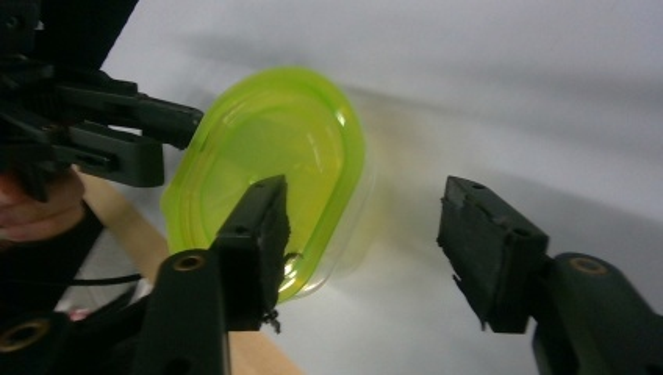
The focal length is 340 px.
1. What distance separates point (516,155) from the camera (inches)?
~5.6 in
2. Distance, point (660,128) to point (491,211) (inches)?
~3.6 in
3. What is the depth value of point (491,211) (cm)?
~7.9 cm
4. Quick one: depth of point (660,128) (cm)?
~11.9 cm
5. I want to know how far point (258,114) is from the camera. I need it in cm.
~16.3 cm
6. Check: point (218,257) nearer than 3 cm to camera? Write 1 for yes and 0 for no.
0
